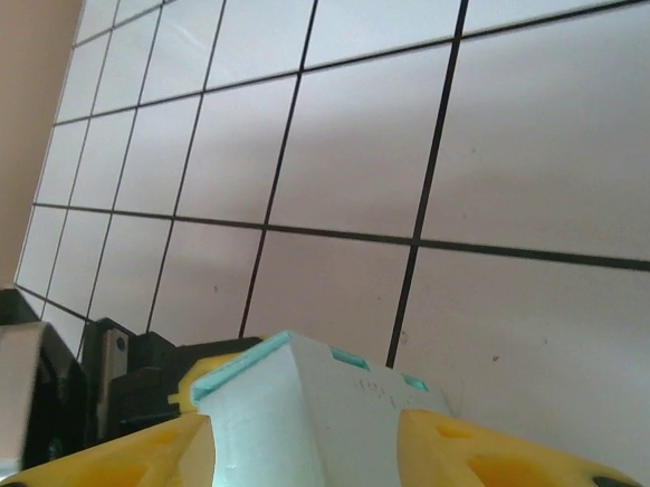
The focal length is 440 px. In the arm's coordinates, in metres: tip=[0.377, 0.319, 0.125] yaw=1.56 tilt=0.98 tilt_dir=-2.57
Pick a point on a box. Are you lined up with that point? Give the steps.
Box: pixel (306, 425)
Spot straight below the gripper: (479, 420)
Gap right in the image ≈ -0.010 m
Gap up in the image ≈ 0.002 m
Image right, in the arm's axes = (cos(yaw), sin(yaw)) = (cos(1.56), sin(1.56)) = (0.011, 1.000)
Image up, in the arm's axes = (-sin(yaw), cos(yaw)) = (-1.000, 0.011)
Move = gap right × image right + gap up × image up = -0.010 × (0.011, 1.000) + 0.002 × (-1.000, 0.011) = (-0.002, -0.010) m
Target = tip + move = (0.377, 0.319) + (-0.002, -0.010) = (0.375, 0.309) m
Length of the move = √((-0.002)² + (-0.010)²) = 0.010 m
Lined up (within 0.02 m)? 0.010 < 0.02, so yes
